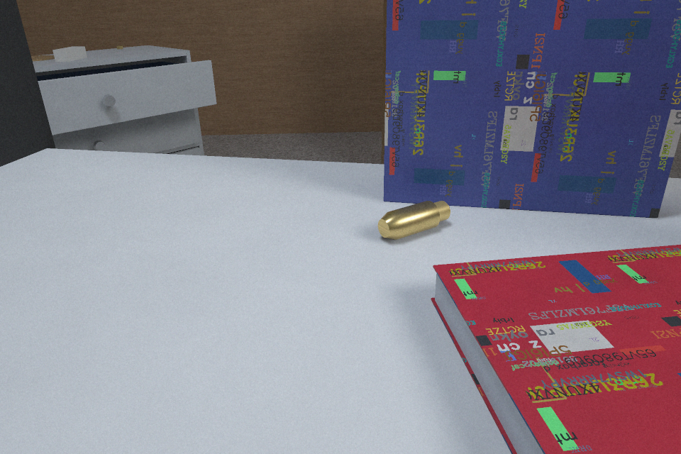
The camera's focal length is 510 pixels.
Which of the spot at (629, 235) and the spot at (211, 386) is at the front, depth-wise? The spot at (211, 386)
Which of the plug at (413, 219) and the spot at (673, 174) is at the front, depth-wise? The plug at (413, 219)
Which of the spot at (580, 350) and the spot at (650, 130) is at the front, depth-wise? The spot at (580, 350)
Which of the spot at (172, 231) and the spot at (234, 308) is at the front, depth-wise? The spot at (234, 308)
Not the pixel distance, the real one: how far is the spot at (673, 174) from the plug at (413, 219) in cm? About 250.5 centimeters
Measure the straight-line distance from the spot at (172, 231) to the spot at (629, 235). Measure in cm. About 30.8 centimeters
